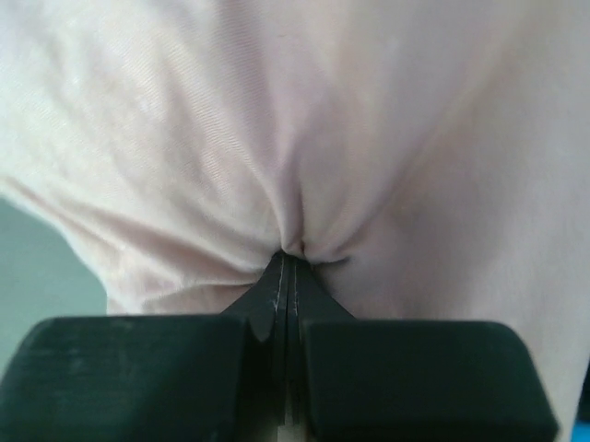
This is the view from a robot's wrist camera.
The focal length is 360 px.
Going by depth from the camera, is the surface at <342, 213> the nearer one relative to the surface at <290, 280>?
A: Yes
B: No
B
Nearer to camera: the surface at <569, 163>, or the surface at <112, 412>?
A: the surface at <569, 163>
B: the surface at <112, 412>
B
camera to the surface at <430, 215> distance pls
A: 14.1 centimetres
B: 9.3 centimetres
A
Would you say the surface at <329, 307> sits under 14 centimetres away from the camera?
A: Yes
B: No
A
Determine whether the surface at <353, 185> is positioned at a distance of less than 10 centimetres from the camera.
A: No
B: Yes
A
